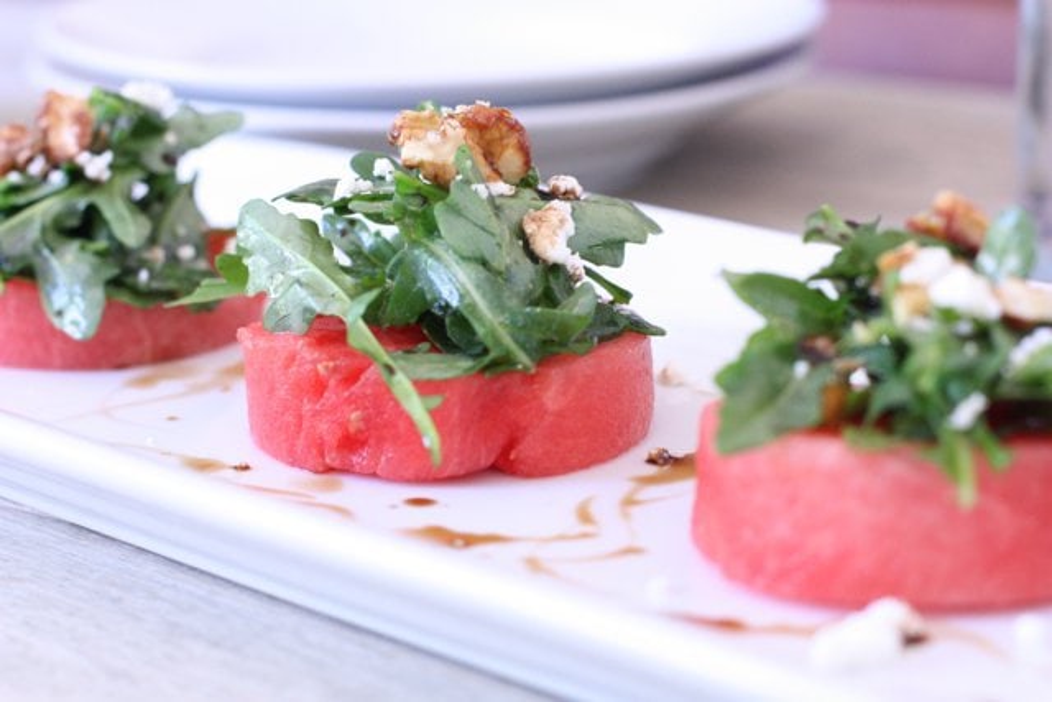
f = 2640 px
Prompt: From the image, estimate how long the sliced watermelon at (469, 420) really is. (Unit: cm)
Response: I'd put the sliced watermelon at (469, 420) at 7.3 centimetres.

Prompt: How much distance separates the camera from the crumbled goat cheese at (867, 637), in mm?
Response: Around 389 millimetres.

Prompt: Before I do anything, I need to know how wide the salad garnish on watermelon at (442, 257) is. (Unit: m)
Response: Close to 0.080 metres.

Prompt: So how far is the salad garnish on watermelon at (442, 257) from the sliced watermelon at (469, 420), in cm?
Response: Close to 3.0 centimetres.

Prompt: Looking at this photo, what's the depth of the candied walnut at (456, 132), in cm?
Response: Looks like 49.0 centimetres.

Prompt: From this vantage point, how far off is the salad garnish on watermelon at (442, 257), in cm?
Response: It's roughly 47.6 centimetres from the lens.

